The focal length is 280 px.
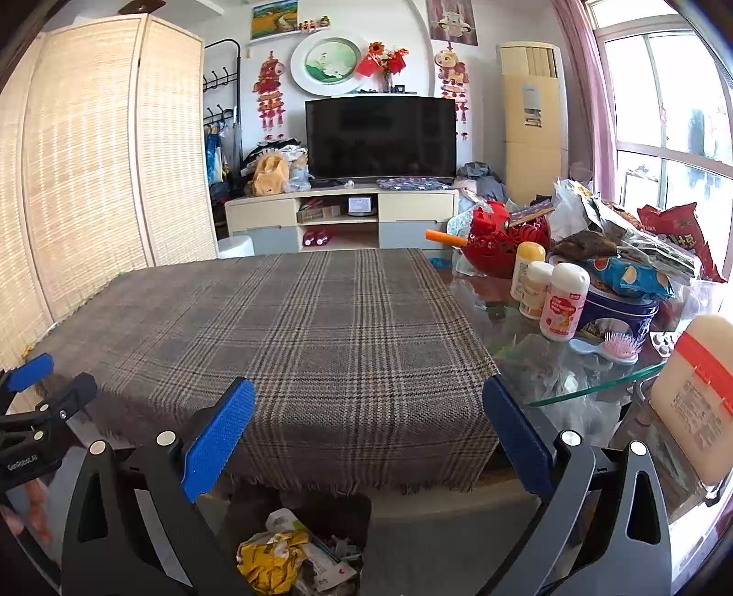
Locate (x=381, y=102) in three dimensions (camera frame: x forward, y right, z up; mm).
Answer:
(1634, 108, 1401)

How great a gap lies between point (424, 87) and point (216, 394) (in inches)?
91.19

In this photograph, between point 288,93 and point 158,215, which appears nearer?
point 158,215

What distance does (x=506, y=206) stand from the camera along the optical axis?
5.449 ft

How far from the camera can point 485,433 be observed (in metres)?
0.257

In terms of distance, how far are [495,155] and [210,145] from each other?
2253 millimetres

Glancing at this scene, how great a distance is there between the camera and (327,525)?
38.9cm

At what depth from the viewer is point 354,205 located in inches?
65.35

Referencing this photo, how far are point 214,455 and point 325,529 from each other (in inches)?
19.07

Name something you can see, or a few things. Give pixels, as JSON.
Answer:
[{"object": "glossy glass tabletop", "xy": [591, 390]}]

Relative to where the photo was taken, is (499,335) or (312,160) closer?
(499,335)

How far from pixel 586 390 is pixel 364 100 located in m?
2.073

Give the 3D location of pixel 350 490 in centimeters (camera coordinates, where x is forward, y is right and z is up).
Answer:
(31.4, -2.1, -25.1)

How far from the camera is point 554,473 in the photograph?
5.3cm

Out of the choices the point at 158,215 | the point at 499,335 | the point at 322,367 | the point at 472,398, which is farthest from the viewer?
the point at 158,215

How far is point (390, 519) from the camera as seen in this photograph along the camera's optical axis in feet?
1.446

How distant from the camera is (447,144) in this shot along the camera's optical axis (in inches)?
69.05

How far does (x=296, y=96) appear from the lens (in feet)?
5.657
